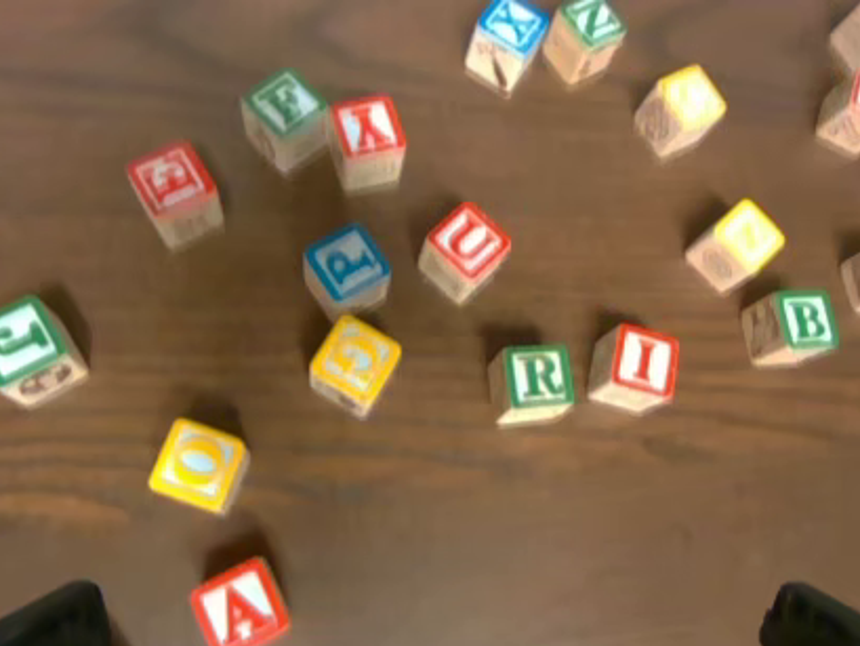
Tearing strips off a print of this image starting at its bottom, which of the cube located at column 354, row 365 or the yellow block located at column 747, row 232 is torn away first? The cube.
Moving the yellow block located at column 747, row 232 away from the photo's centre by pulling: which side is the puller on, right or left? Right.
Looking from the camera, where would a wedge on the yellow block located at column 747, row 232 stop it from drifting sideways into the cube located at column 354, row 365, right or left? Left.
